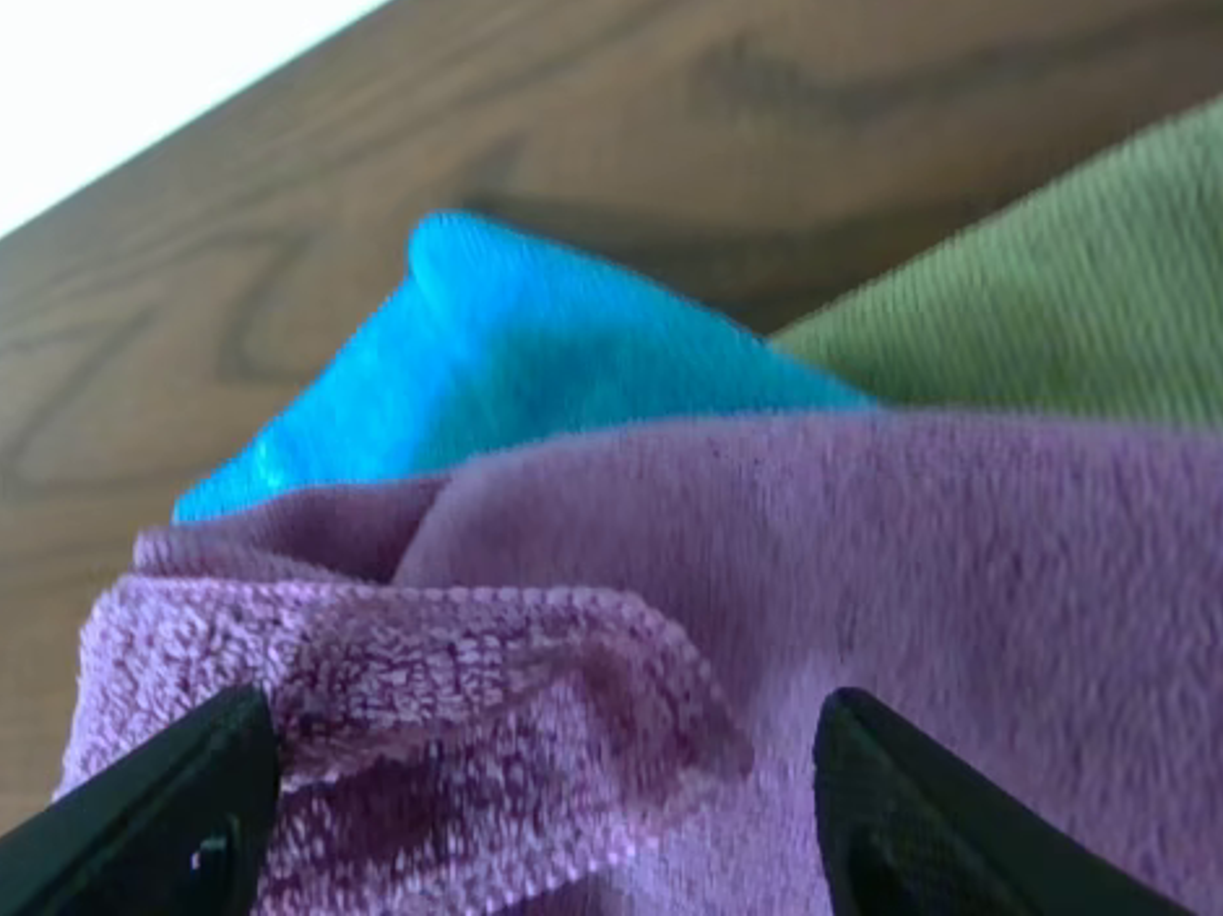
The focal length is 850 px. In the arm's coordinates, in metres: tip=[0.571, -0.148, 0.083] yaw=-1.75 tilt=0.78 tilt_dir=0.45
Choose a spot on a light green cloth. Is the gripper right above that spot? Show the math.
Light green cloth: pixel (1154, 300)
Where the gripper would land: (567, 744)
Error right in the image: about 0.068 m
Error up in the image: about 0.060 m
Image right, in the arm's axes = (cos(yaw), sin(yaw)) = (cos(-1.75), sin(-1.75)) = (-0.178, -0.984)
Image up, in the arm's axes = (-sin(yaw), cos(yaw)) = (0.984, -0.178)
Move = error right * image right + error up * image up = 0.068 * (-0.178, -0.984) + 0.060 * (0.984, -0.178) = (0.047, -0.078) m
New position = tip + move = (0.571, -0.148) + (0.047, -0.078) = (0.618, -0.226) m
Length of the move = sqrt(0.047^2 + (-0.078)^2) = 0.091 m
Lined up (within 0.02 m)? 0.091 >= 0.02, so no
